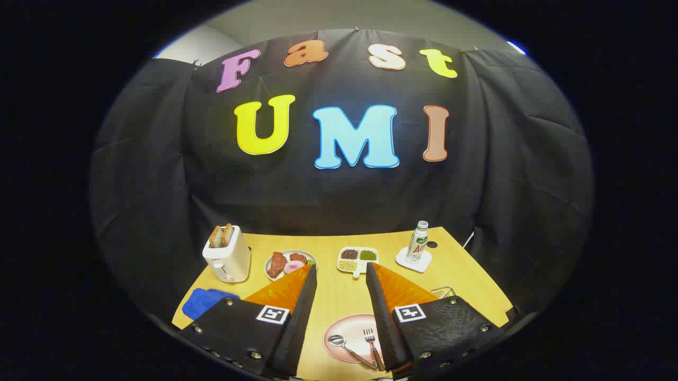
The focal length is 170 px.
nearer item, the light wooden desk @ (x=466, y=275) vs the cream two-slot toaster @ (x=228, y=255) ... cream two-slot toaster
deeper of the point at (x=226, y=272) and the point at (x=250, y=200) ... point at (x=250, y=200)
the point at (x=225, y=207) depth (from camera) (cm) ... 69.0
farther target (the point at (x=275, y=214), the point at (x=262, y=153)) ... point at (x=275, y=214)
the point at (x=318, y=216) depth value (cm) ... 74.8
